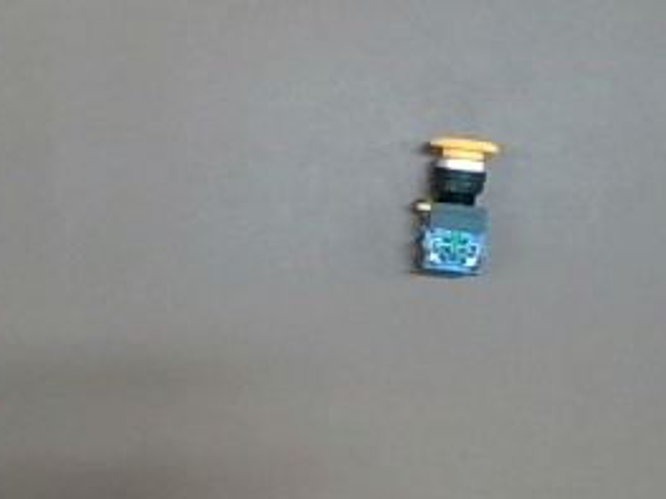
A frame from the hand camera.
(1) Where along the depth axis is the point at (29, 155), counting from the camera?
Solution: around 57.1 cm
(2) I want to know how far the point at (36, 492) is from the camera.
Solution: around 57.6 cm
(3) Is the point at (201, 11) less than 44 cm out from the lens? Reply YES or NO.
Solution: NO
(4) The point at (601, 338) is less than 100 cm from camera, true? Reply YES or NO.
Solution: YES
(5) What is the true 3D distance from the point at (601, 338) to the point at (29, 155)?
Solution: around 35.7 cm
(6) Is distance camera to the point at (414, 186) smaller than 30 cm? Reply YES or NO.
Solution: NO
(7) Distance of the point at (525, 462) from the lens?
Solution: around 59.5 cm
